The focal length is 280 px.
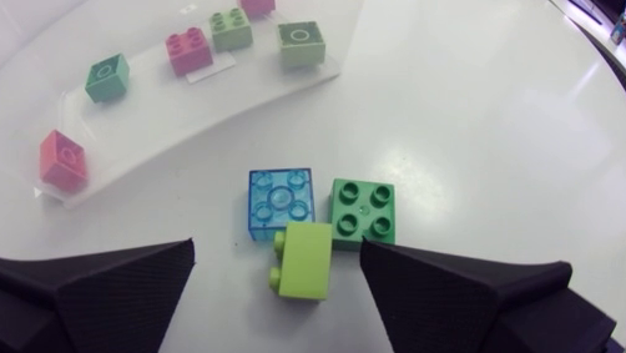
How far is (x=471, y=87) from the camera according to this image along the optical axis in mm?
210

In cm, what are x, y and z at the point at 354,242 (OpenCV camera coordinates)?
(2.0, 3.1, 12.9)

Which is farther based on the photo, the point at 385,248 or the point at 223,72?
the point at 223,72

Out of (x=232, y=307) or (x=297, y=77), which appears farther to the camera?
(x=297, y=77)

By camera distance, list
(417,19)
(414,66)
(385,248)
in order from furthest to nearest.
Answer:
1. (417,19)
2. (414,66)
3. (385,248)

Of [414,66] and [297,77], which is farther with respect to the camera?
[414,66]

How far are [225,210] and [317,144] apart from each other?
68 millimetres

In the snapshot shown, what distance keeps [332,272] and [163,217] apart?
0.10m

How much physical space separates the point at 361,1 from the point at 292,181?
0.12 m

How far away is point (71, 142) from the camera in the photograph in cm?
10.7

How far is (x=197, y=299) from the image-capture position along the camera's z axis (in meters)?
0.12

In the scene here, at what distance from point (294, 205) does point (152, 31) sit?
10.1cm

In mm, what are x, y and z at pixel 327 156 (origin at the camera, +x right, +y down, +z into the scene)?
(9, -12, 169)

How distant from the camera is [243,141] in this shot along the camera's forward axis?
6.69 inches

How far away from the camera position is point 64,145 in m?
0.10

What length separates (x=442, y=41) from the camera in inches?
9.39

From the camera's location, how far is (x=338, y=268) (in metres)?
0.14

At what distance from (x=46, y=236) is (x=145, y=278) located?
0.15m

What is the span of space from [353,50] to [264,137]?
113 millimetres

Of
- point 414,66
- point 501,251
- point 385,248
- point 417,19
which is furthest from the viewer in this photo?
point 417,19

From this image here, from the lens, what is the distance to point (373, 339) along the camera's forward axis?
12.2 centimetres

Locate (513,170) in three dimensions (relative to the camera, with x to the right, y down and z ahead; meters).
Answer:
(0.152, -0.004, 0.174)

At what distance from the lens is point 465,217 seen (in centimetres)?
15.5
